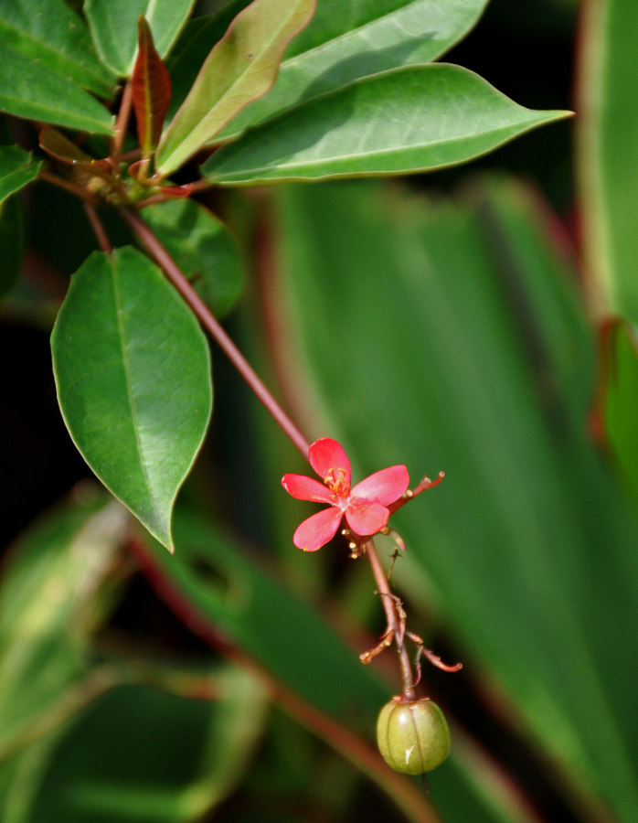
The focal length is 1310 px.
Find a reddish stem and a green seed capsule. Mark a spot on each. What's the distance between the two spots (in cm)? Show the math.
Reddish stem: pixel (278, 417), depth ≈ 25.0 cm
Green seed capsule: pixel (412, 735), depth ≈ 23.4 cm
Gap across the image ≈ 6.2 cm
Depth gap = 25.0 - 23.4 = 1.6 cm
Total distance = √(gap across the image² + depth gap²) = √(6.2² + 1.6²) = 6.4 cm
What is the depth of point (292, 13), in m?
0.248
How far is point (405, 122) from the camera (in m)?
0.267
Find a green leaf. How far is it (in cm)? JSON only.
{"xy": [378, 130], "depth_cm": 26.8}
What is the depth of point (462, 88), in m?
0.263
